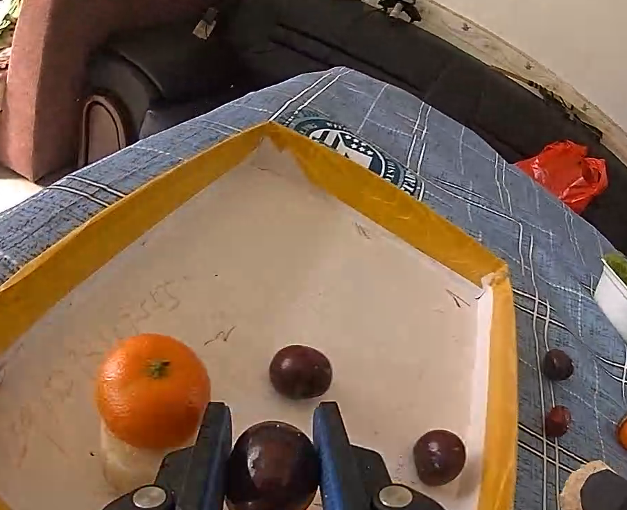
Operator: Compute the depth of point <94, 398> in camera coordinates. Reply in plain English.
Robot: Point <94, 398> is at a depth of 15.4 cm.
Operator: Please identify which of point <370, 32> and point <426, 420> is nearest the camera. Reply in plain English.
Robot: Between point <370, 32> and point <426, 420>, the one closer to the camera is point <426, 420>.
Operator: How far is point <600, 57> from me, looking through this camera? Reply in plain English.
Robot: As far as I can tell, point <600, 57> is 133.7 cm from the camera.
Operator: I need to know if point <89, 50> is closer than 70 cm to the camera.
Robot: no
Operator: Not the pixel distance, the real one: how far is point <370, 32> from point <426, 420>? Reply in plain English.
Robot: A straight line from point <370, 32> to point <426, 420> would be 149.8 cm long.
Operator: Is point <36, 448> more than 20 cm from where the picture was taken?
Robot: no
